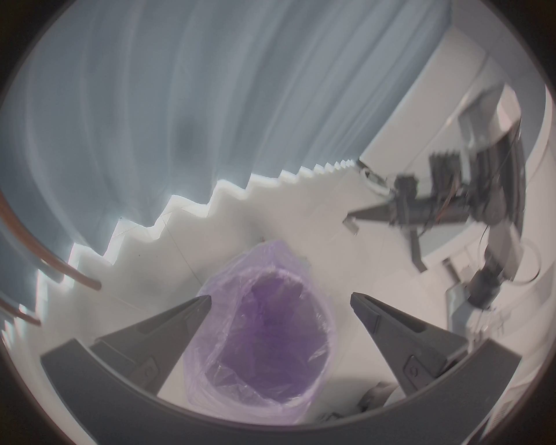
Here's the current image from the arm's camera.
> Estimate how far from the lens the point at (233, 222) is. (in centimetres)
57.3 cm
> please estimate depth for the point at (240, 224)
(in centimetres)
58.0 cm
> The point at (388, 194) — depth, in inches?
57.2 in
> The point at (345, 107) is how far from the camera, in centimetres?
63.9 cm
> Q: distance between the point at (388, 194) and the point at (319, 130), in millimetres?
1298 mm
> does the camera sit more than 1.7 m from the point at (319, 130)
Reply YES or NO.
NO
